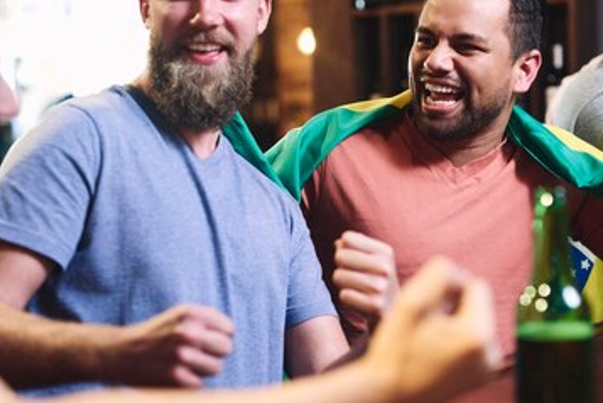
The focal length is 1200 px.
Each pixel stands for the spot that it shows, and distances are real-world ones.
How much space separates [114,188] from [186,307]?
2.26ft

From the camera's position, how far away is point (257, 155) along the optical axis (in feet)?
7.40

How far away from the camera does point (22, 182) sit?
1.88m

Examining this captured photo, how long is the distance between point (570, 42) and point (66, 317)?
2.64 m

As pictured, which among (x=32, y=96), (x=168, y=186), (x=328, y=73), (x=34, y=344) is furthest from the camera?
(x=32, y=96)

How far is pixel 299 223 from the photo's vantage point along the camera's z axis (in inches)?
88.8

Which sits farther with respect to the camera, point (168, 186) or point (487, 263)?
point (487, 263)

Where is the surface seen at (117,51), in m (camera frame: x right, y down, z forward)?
(-1.20, -0.98, 7.87)

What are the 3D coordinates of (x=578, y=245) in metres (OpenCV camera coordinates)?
(0.59, 0.09, 2.57)

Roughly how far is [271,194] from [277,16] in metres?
4.98

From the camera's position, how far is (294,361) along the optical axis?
2229 mm

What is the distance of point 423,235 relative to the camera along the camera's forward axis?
2.45 meters

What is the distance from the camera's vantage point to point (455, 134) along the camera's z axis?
2.48m

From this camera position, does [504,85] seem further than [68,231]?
Yes

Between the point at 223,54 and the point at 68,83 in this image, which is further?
the point at 68,83

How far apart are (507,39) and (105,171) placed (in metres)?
1.00

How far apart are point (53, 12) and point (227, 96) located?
5.69m

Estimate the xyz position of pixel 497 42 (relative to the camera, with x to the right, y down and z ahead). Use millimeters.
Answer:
(415, -336, 2533)

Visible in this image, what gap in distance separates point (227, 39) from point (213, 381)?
620 millimetres

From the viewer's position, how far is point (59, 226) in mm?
1879

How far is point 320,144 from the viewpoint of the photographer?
8.11 feet

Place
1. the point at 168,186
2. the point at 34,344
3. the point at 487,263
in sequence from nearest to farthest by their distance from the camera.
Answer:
the point at 34,344
the point at 168,186
the point at 487,263

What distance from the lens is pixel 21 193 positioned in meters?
1.87
